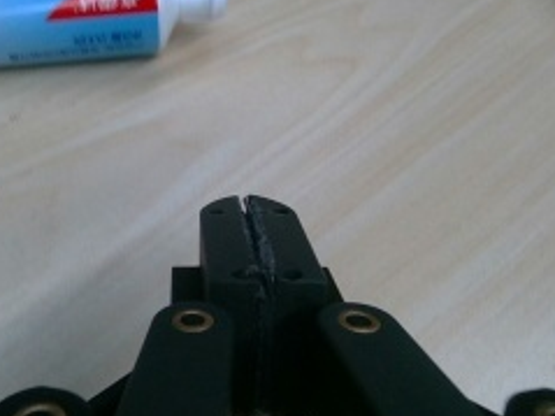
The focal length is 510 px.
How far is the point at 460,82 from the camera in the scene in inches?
8.95

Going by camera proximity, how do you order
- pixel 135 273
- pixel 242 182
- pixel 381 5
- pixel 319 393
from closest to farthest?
pixel 319 393 → pixel 135 273 → pixel 242 182 → pixel 381 5

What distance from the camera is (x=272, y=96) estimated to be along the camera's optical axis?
19.9 cm

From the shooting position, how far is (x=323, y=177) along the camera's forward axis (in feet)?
0.613

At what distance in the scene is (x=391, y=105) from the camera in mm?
212

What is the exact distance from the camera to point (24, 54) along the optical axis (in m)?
0.165

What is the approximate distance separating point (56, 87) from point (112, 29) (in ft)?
0.100

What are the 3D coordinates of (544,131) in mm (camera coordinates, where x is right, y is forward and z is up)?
(108, 225, 32)

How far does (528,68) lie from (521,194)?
6.9 cm

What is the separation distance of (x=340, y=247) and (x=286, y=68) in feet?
0.259

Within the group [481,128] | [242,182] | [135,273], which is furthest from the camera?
[481,128]

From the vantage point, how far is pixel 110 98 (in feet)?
0.588

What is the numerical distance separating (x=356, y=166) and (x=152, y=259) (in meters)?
0.084

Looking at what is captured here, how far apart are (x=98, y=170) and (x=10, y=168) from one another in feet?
0.096

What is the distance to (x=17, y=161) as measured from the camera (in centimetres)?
15.8

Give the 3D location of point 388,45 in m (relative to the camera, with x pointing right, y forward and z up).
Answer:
(0.047, 0.228, 0.071)

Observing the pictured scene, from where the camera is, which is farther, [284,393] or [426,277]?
[426,277]

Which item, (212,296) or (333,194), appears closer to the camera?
(212,296)

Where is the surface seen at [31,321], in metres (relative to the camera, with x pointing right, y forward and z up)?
(-0.071, 0.137, -0.033)

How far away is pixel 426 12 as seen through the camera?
24.4 centimetres

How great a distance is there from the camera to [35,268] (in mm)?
145

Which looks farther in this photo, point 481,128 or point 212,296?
point 481,128

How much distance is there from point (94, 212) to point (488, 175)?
14.8cm
